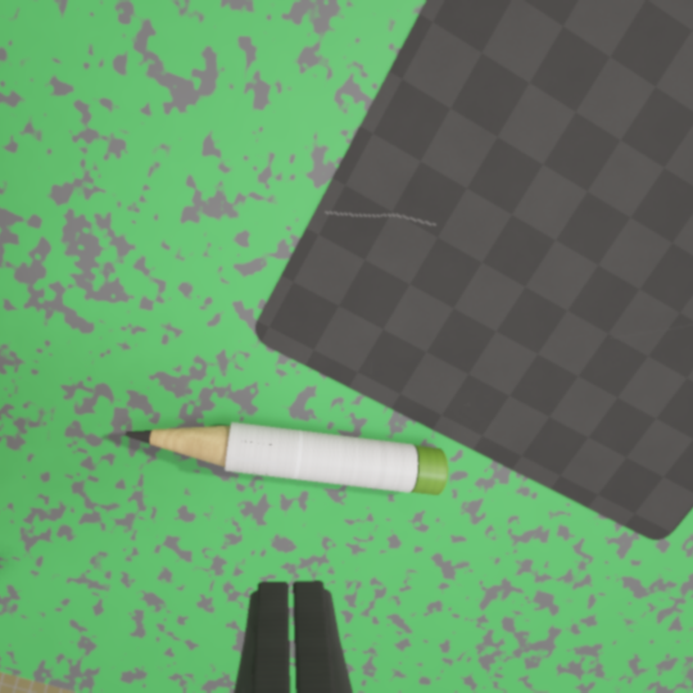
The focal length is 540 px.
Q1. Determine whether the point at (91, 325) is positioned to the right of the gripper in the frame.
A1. no

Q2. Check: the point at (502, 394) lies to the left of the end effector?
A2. no

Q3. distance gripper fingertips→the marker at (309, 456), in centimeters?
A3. approx. 8.3 centimeters

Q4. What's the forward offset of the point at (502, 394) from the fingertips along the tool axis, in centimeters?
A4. approx. 10.1 centimeters

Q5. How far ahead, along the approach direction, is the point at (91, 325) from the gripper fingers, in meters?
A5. approx. 0.100 meters

